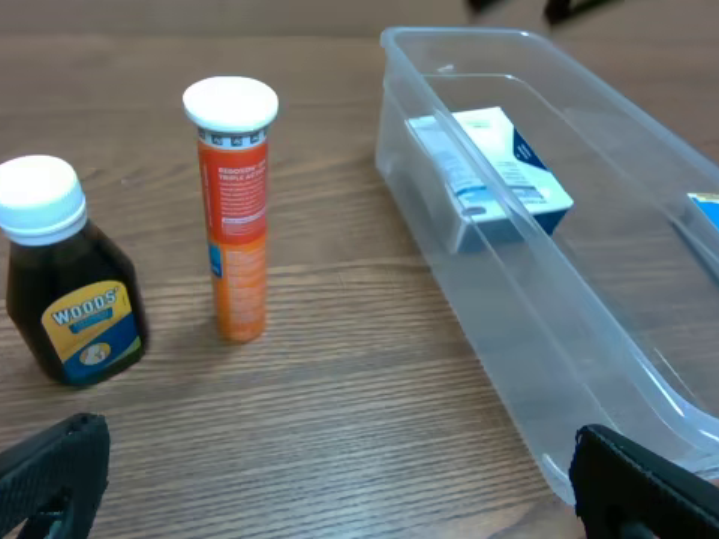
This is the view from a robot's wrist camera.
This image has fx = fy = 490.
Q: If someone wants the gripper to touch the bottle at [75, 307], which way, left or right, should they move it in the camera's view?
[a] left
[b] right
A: [a] left
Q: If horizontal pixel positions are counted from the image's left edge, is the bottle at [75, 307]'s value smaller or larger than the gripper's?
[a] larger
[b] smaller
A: [b] smaller
